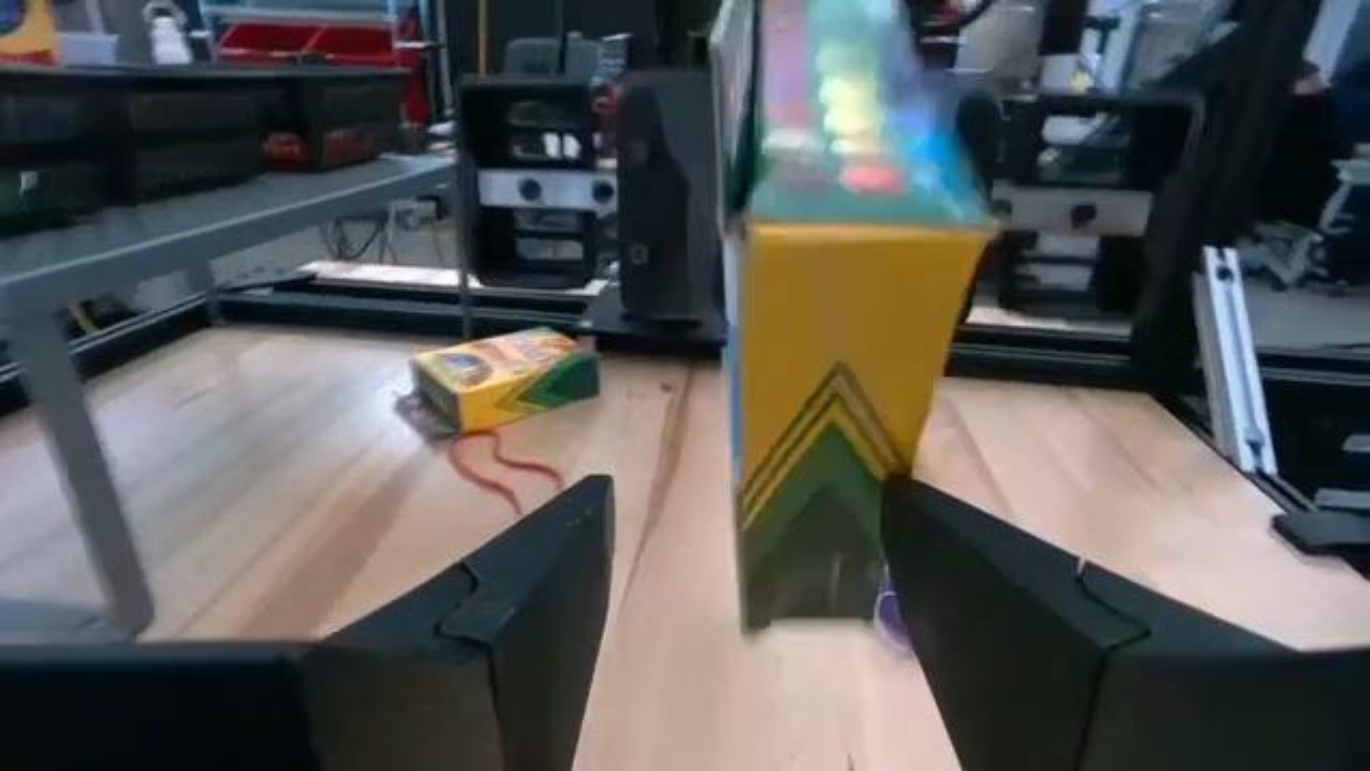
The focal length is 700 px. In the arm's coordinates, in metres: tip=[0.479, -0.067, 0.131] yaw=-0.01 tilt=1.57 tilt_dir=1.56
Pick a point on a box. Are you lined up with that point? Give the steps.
Box: pixel (501, 378)
Spot straight below the gripper: (754, 512)
Offset right in the image ≈ -0.122 m
Offset up in the image ≈ 0.297 m
Image right, in the arm's axes = (cos(yaw), sin(yaw)) = (cos(-0.01), sin(-0.01)) = (1.000, -0.010)
Image up, in the arm's axes = (-sin(yaw), cos(yaw)) = (0.010, 1.000)
Move = offset right × image right + offset up × image up = -0.122 × (1.000, -0.010) + 0.297 × (0.010, 1.000) = (-0.119, 0.298) m
Goal = tip + move = (0.479, -0.067) + (-0.119, 0.298) = (0.360, 0.231) m
Length of the move = √((-0.119)² + 0.298²) = 0.321 m
Lined up (within 0.02 m)? 0.321 ≥ 0.02, so no
